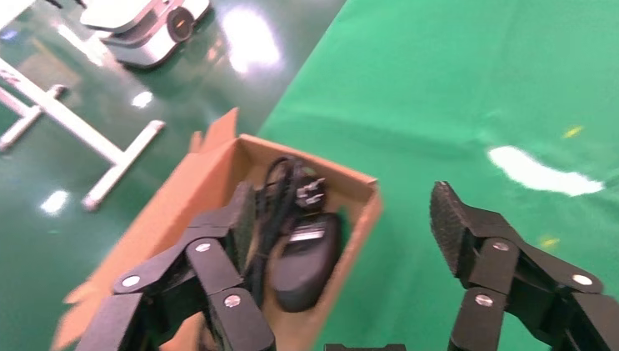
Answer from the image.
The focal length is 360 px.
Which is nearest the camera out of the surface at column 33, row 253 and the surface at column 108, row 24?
The surface at column 33, row 253
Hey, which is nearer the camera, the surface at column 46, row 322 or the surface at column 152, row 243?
The surface at column 152, row 243
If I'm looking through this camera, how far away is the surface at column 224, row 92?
~1.74 m
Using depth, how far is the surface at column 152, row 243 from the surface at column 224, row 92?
~1.48 m
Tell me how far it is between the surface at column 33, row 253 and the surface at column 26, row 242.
~0.08 m
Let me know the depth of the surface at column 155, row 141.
~1.68 m
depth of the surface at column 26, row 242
~1.55 m
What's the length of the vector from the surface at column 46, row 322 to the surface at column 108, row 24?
~1.32 m
